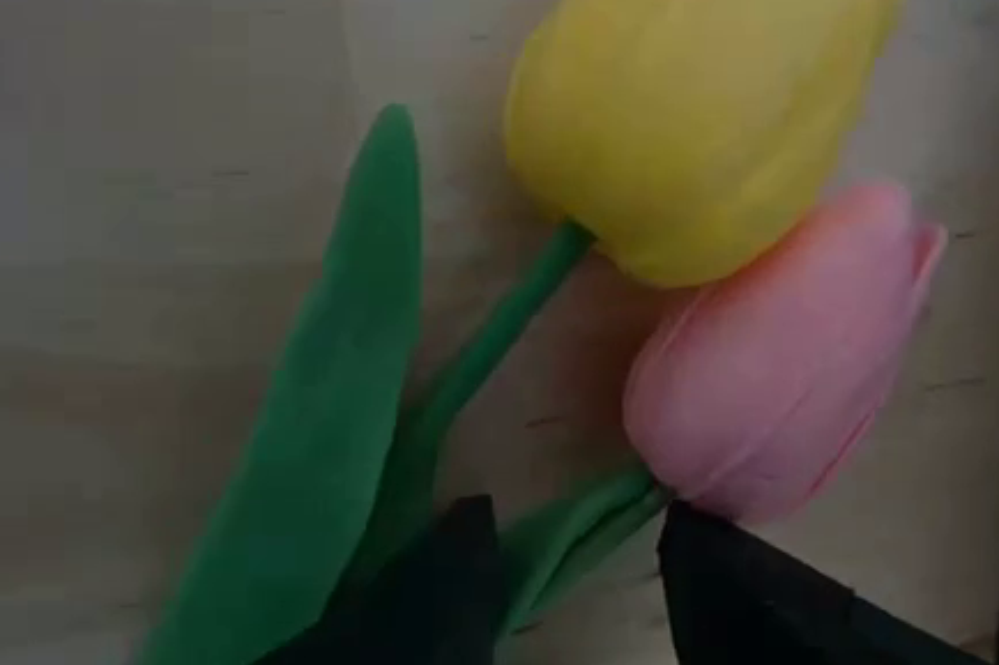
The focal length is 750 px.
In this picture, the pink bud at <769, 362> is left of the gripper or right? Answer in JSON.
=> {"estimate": "right"}
